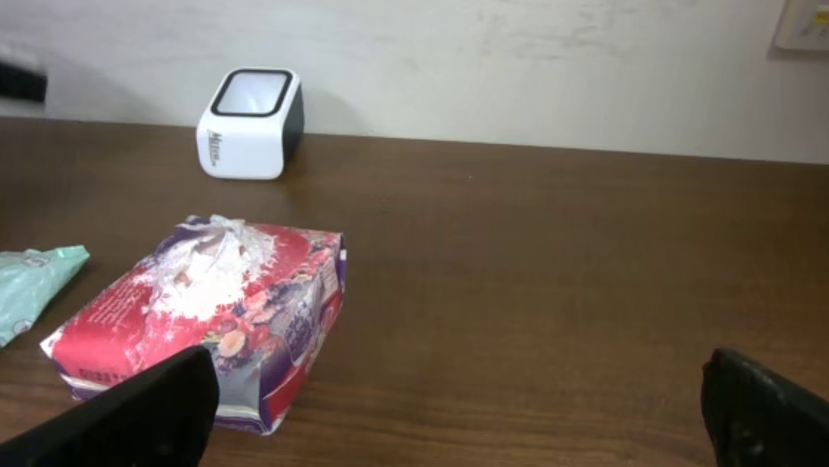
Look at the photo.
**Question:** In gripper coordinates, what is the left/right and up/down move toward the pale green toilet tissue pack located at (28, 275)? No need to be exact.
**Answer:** left by 0.29 m, down by 0.11 m

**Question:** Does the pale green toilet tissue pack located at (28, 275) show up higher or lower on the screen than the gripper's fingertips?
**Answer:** higher

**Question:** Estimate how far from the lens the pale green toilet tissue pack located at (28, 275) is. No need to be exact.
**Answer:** 0.33 m

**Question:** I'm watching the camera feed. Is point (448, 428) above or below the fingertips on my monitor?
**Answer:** below

